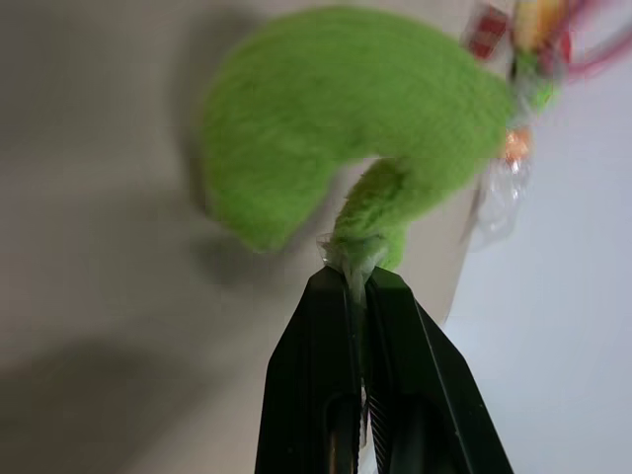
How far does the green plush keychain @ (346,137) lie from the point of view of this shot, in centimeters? 6.9 centimeters.
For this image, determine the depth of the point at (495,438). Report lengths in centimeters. 5.7 centimeters.
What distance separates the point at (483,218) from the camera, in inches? 18.4 inches.
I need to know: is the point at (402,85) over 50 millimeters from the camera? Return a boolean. True
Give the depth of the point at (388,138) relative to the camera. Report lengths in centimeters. 6.9 centimeters.
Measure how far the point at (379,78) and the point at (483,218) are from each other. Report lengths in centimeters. 45.0 centimeters.
